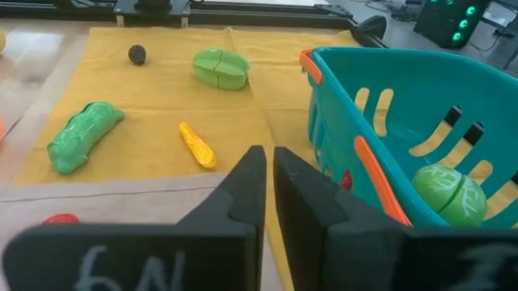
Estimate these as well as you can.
Lining up the fingers on the green fruit @ (452, 194) means moving them 15.0 centimetres right and 8.1 centimetres down.
To be in line with the small black ball @ (137, 54), the fingertips should slide 14.3 centimetres left.
In this image, the basket @ (437, 84) sits on the gripper's right.
